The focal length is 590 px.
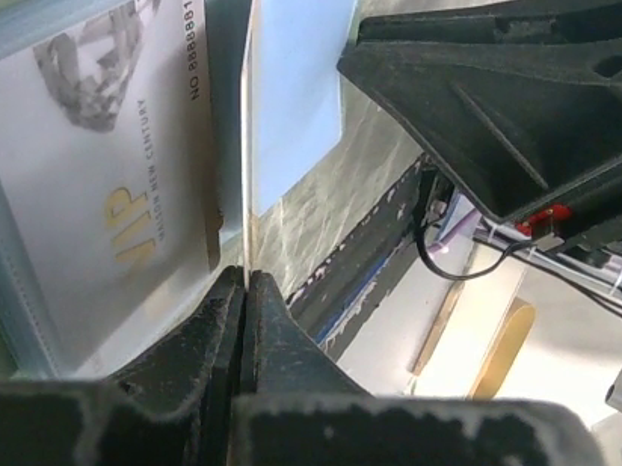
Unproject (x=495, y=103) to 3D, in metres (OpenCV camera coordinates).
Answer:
(0.060, -0.042, 0.193)

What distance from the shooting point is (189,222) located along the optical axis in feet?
0.488

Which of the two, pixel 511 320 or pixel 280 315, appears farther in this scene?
pixel 511 320

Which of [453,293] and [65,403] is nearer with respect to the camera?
[65,403]

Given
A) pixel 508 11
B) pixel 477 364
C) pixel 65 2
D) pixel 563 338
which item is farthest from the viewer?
pixel 563 338

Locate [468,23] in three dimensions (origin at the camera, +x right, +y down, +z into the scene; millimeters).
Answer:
(52, -69, 196)

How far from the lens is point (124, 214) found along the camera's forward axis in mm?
124

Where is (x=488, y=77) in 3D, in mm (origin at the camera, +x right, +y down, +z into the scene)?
(55, -49, 187)

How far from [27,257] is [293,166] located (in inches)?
4.35

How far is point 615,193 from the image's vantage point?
19.6 cm

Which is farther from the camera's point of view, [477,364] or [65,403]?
[477,364]

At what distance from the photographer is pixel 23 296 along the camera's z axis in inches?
4.20

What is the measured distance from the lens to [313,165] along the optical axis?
214 mm

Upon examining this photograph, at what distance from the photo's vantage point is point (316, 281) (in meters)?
0.296

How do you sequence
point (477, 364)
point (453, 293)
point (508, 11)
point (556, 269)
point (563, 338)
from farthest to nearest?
point (563, 338)
point (477, 364)
point (453, 293)
point (556, 269)
point (508, 11)

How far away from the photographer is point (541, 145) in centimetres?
19.8

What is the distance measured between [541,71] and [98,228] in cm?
13.2

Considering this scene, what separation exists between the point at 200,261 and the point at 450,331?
2.755 feet

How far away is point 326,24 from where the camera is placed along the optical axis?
17.7cm

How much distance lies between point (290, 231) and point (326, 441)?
0.210 meters

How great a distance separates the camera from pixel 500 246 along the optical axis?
81.6 centimetres

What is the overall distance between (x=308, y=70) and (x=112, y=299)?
9.3 cm

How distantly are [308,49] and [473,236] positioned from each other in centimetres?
68.8
